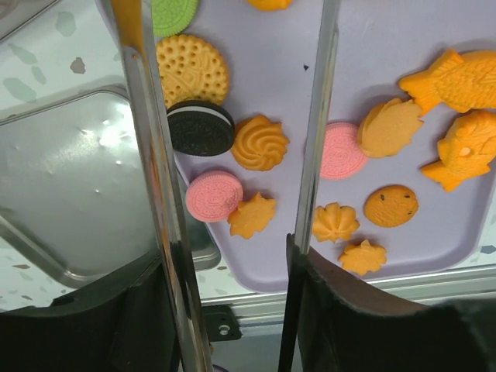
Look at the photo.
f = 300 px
(1) Told to pick the object farther left in the photo, which should the robot choose: the round chip cookie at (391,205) or the pink round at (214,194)?
Solution: the pink round
(2) Suppose wrapping paper unrolled sideways across the frame reached the pink round first and the round chip cookie second. Which edge, right or left, did it start at?
Solution: left
